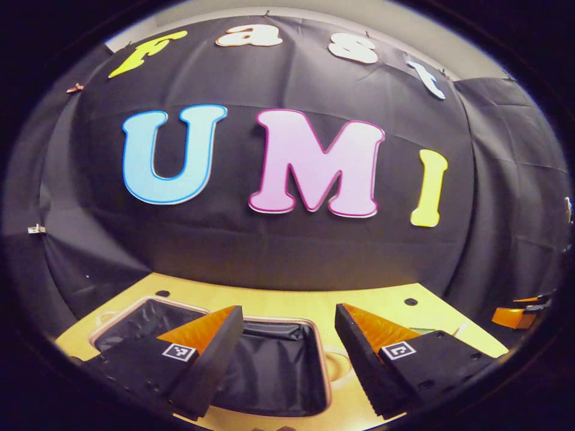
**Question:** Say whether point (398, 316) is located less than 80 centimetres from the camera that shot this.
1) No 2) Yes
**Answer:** 2)

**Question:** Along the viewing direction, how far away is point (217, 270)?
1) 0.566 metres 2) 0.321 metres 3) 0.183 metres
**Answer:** 1)

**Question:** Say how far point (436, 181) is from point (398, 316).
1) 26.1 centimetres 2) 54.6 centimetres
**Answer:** 2)

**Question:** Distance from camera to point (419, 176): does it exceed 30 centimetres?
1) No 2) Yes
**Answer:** 2)

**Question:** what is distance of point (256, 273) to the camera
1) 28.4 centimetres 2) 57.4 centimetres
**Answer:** 2)

